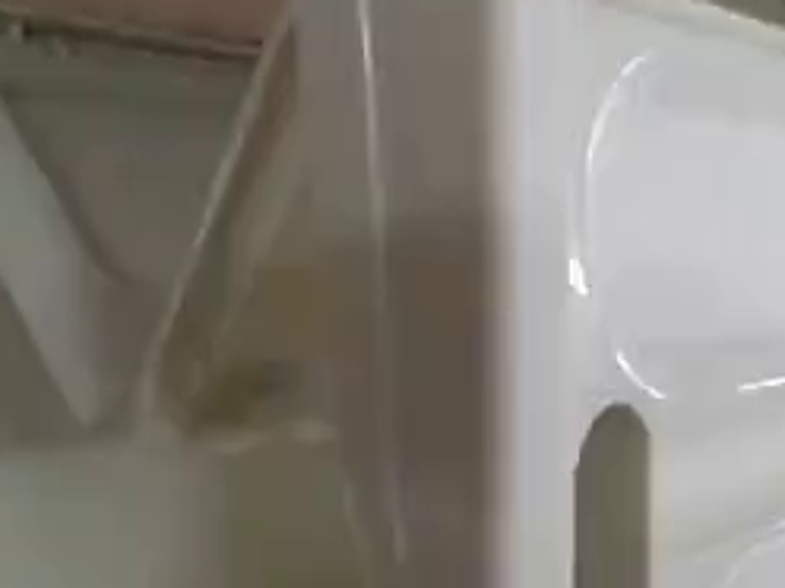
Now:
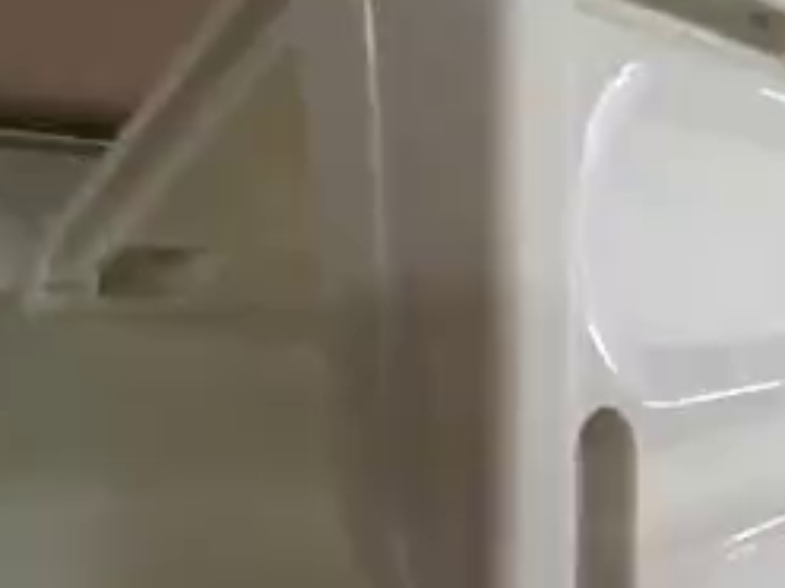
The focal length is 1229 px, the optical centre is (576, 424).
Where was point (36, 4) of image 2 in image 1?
out of view
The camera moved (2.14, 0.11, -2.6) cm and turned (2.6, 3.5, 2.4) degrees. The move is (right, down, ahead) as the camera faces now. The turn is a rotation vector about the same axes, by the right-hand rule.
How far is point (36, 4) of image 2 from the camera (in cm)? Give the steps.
In image 1: out of view, so can't triangulate
Estimated depth ≈ 31.9 cm
